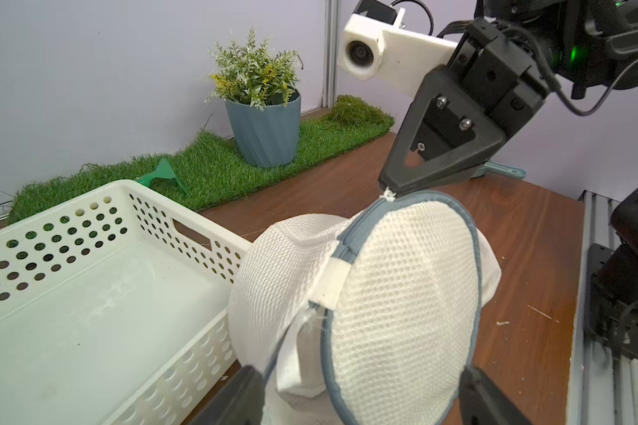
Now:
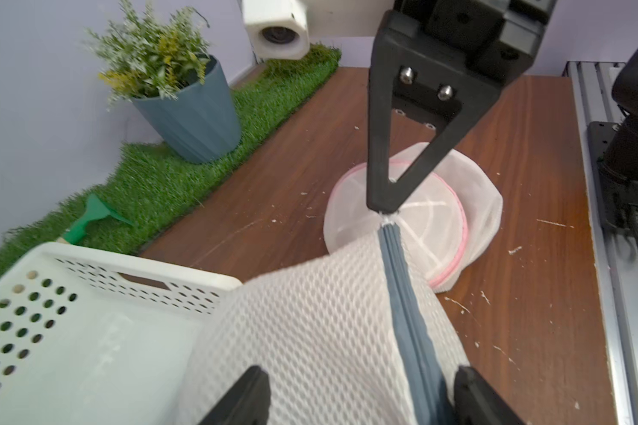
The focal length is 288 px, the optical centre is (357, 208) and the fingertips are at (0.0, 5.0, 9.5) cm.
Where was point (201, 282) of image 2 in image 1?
[242, 248]
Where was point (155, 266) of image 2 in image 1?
[208, 224]
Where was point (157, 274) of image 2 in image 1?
[208, 230]
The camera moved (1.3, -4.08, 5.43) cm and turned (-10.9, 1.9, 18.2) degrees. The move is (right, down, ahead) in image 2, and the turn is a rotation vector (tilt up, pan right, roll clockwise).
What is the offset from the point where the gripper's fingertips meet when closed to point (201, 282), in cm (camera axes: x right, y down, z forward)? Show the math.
In image 1: (242, 248)
Lens distortion: small
With the camera's turn undone = (242, 248) rotated by (10.9, -1.9, -18.2) degrees = (243, 229)
Disparity in y = 229 - 282 = -53 px
Pixels from centre = 229 - 208 = 21 px
Depth = (focal length * move down - pixels from centre * move ahead) / disparity = (288 * (-4.08) - 21 * 5.43) / (-53) = (-1175.04 - 114.03) / (-53) = -1289.07 / (-53) = 24.3 cm
Right of the camera: about -13.1 cm
Down from the camera: about 5.8 cm
From the fingertips = (right, down, depth) - fingertips = (-13.1, 5.8, 24.3) - (0.0, 5.0, 9.5) = (-13.1, 0.8, 14.8) cm
If I closed now, would that point be between the fingertips? no
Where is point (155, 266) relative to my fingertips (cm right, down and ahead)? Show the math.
In image 1: (208, 224)
Lens distortion: small
With the camera's turn undone = (208, 224) rotated by (10.9, -1.9, -18.2) degrees = (201, 218)
Disparity in y = 218 - 266 = -48 px
Pixels from centre = 218 - 208 = 10 px
Depth = (focal length * move down - pixels from centre * move ahead) / disparity = (288 * (-4.08) - 10 * 5.43) / (-48) = (-1175.04 - 54.3) / (-48) = -1229.34 / (-48) = 25.6 cm
Right of the camera: about -18.0 cm
Down from the camera: about 4.8 cm
From the fingertips = (right, down, depth) - fingertips = (-18.0, 4.8, 25.6) - (0.0, 5.0, 9.5) = (-18.0, -0.2, 16.1) cm
If I closed now, would that point be between the fingertips? no
